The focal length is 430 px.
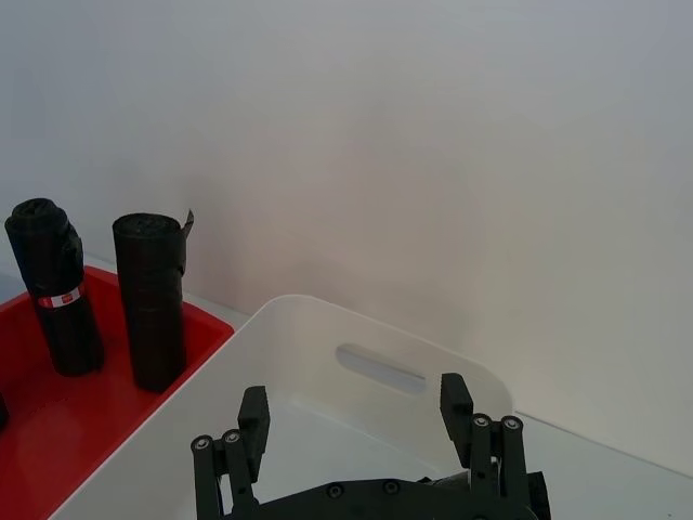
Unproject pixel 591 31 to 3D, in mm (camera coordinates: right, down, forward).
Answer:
(154, -142, 263)

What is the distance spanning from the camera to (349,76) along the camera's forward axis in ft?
1.064

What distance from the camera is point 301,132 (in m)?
0.359

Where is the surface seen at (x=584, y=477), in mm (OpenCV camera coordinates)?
(215, 195, 380)

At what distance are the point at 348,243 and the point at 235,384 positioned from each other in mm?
160

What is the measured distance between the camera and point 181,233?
1.009 ft

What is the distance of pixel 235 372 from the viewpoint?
30.7cm

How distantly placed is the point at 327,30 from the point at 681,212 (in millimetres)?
284

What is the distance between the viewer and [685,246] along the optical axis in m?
0.305

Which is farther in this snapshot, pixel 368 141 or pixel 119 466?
pixel 368 141

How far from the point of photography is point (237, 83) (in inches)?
14.03

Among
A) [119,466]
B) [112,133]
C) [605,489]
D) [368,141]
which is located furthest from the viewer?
[112,133]

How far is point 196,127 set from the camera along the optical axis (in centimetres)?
38.9

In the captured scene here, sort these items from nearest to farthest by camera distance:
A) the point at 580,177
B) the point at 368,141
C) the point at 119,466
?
1. the point at 119,466
2. the point at 580,177
3. the point at 368,141

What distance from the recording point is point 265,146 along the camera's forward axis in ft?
1.235

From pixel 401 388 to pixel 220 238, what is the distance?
238 mm

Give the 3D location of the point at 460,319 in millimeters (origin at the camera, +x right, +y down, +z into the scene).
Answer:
(108, 54, 397)

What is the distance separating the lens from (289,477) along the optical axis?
13.12 inches

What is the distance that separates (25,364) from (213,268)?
0.610 feet

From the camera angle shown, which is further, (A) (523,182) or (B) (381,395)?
(B) (381,395)

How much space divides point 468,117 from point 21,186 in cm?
51.2

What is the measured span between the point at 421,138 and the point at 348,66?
7.8 centimetres

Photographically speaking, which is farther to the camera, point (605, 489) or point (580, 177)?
point (605, 489)
